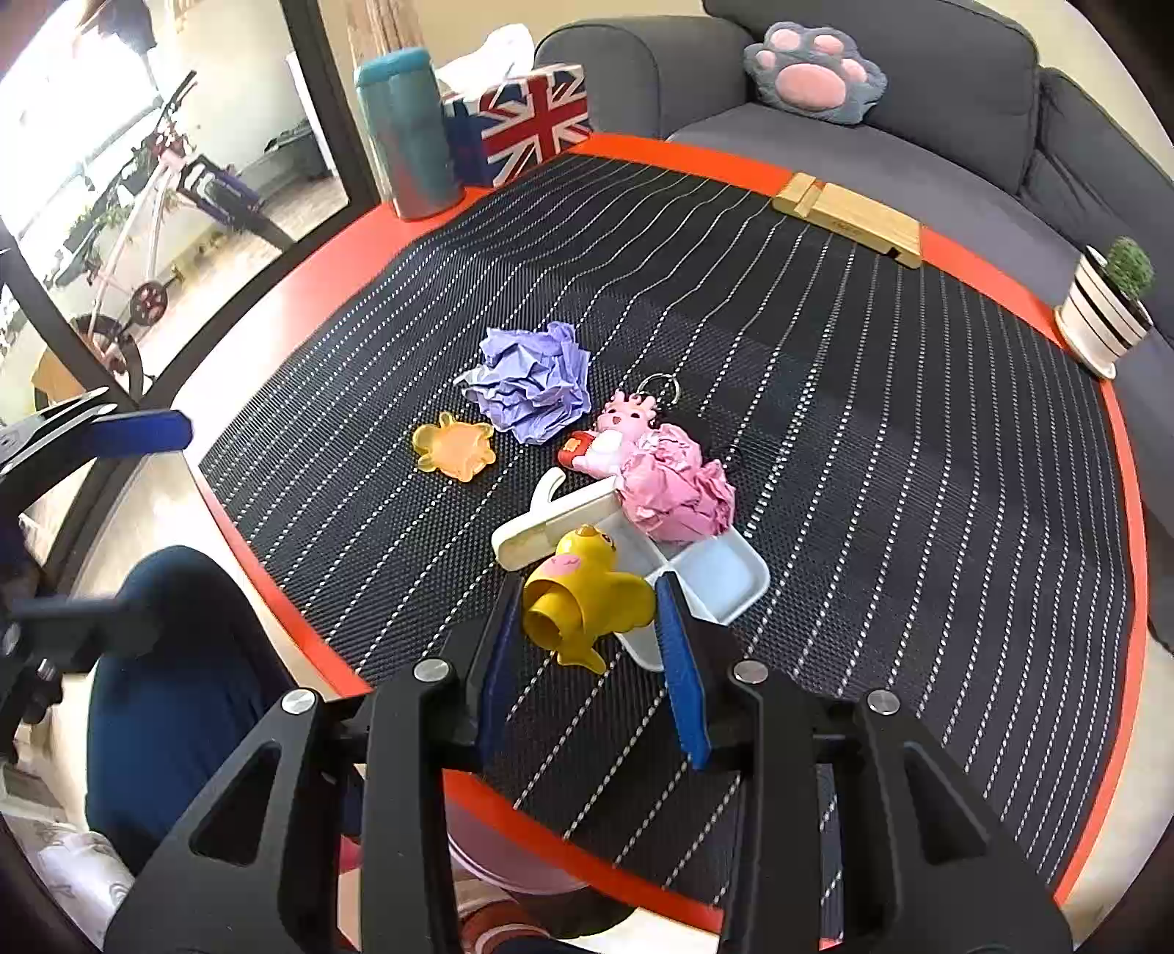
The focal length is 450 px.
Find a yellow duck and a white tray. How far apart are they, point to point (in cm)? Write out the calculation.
Yellow duck: at (584, 595), depth ≈ 10.9 cm
White tray: at (723, 577), depth ≈ 15.0 cm
Offset in the image plane ≈ 4.9 cm
Depth offset = 15.0 − 10.9 = 4.1 cm
Straight-line distance = √(offset in the image plane² + depth offset²) = √(4.9² + 4.1²) = 6.4 cm
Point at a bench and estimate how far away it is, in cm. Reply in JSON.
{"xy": [294, 274], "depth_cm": 32.3}
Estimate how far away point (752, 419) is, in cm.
19.3
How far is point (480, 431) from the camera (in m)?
0.188
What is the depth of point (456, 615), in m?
0.162
